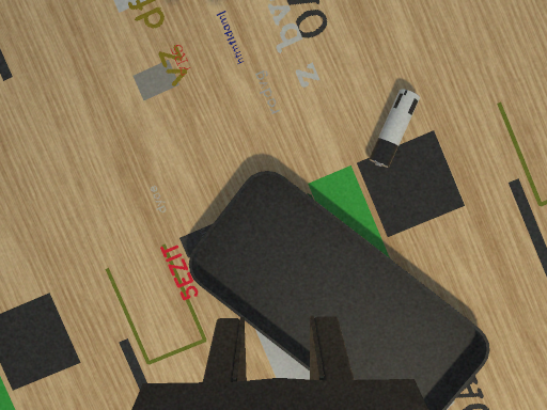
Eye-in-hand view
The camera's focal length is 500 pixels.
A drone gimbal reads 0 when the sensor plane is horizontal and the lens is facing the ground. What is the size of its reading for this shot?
5 degrees
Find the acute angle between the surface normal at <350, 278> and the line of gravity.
0 degrees
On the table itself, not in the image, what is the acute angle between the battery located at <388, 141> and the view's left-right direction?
67 degrees
